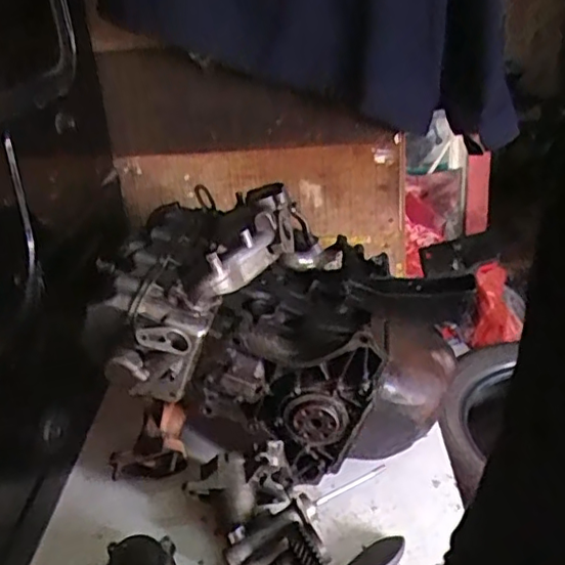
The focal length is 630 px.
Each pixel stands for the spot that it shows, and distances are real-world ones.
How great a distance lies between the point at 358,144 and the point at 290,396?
485 mm

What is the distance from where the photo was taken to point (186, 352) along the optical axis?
30.83 inches

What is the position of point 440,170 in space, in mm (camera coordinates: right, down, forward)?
(617, -437, 2458)

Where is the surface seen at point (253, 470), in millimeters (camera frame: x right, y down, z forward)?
(-39, 251, 857)

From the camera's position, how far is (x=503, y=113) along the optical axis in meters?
1.06

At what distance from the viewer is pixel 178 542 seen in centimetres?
83.7

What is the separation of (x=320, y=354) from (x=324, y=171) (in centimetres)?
44.6

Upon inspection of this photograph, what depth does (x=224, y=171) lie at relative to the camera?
1121 mm

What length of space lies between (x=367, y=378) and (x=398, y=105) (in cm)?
51.3

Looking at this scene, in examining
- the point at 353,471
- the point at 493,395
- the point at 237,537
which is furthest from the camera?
the point at 493,395

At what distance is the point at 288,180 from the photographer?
115.2cm

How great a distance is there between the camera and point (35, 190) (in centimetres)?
112.6

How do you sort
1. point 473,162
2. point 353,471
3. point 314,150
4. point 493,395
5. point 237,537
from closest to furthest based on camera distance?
point 237,537 → point 353,471 → point 314,150 → point 493,395 → point 473,162

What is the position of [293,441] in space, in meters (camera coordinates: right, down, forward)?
(0.014, 0.213, 0.855)

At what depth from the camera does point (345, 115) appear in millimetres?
1098

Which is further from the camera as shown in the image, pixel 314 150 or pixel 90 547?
pixel 314 150

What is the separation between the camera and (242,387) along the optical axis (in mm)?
824

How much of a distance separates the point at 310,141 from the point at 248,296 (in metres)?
0.34

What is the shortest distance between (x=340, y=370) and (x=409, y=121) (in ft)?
1.70

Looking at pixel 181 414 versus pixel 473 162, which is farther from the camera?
pixel 473 162

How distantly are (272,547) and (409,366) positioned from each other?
29.5 cm

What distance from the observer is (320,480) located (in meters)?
0.88

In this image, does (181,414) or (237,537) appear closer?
(237,537)
